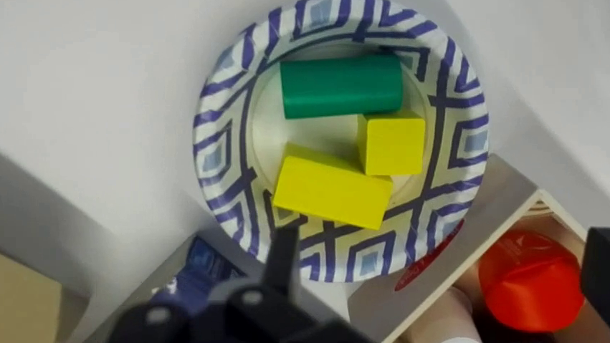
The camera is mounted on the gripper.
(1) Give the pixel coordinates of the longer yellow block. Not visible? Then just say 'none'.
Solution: (333, 190)
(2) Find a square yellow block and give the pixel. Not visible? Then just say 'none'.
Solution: (394, 145)
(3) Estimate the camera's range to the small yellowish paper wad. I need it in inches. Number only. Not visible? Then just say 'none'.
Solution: none
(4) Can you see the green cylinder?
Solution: Yes.
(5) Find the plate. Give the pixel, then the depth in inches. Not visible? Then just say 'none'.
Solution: (216, 150), 9.9in
